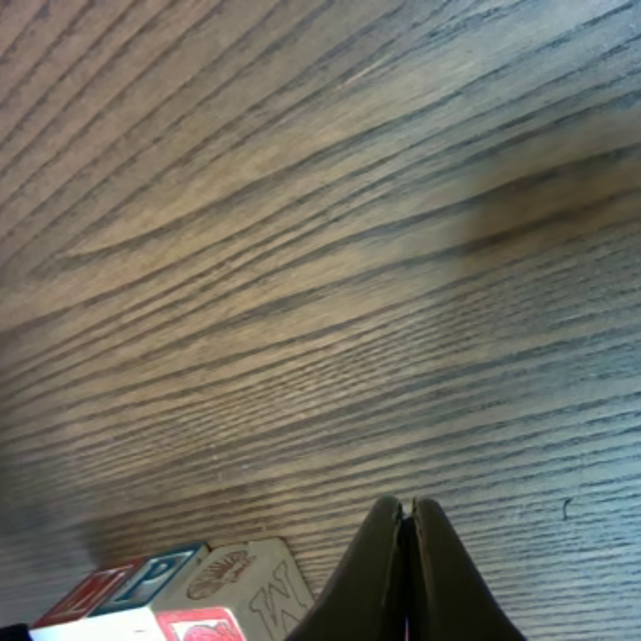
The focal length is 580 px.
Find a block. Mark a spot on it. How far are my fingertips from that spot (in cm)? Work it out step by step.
Where the fingertips would meet: at (403, 530), depth ≈ 9.5 cm
Block: at (241, 602), depth ≈ 15.9 cm
Forward = object depth − fingertip depth = 15.9 − 9.5 = 6.4 cm
Right of the fingertips ≈ -4.5 cm
Down from the fingertips ≈ 4.4 cm
Distance = √(forward² + right² + down²) = √(6.4² + (-4.5)² + 4.4²) = 9.0 cm
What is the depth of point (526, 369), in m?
0.140
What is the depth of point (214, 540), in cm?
19.3
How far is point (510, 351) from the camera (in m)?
0.140
